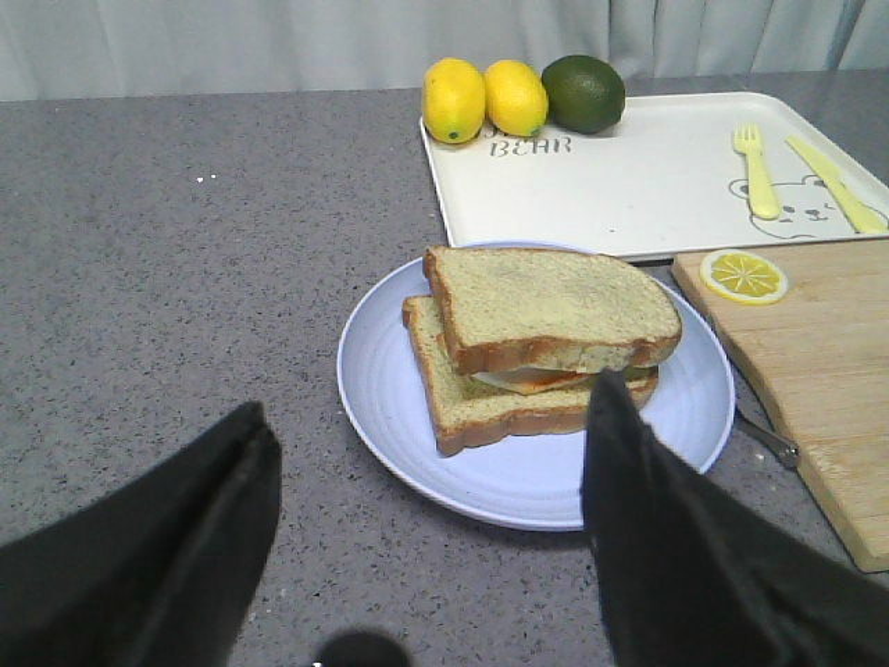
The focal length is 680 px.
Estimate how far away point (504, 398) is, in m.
0.381
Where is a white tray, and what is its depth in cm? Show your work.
Position in the image: (649, 188)
Opposite edges: (439, 199), (849, 156)
Span in the image = √((849 - 439)² + (199 - 156)²) = 412 px
Real span ≈ 37.9 cm
Depth = focal length · real span / span in the image = 680 · 37.9 / 412 = 62.6 cm
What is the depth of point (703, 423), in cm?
37.8
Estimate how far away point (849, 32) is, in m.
0.796
